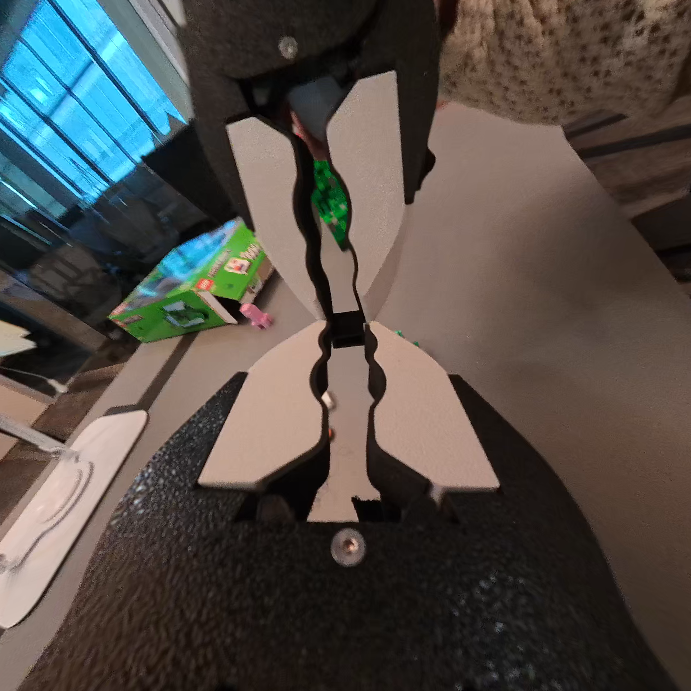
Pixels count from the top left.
Tell me: the green printed plate at (331, 198) or the small black brick at (347, 325), which is nearer the camera?
The small black brick is the nearer one.
What is the depth value of the spot at pixel (76, 299)? In m, please.
It's roughly 2.990 m from the lens.
Find the depth of the spot at pixel (180, 67). In m, please.
3.200 m.
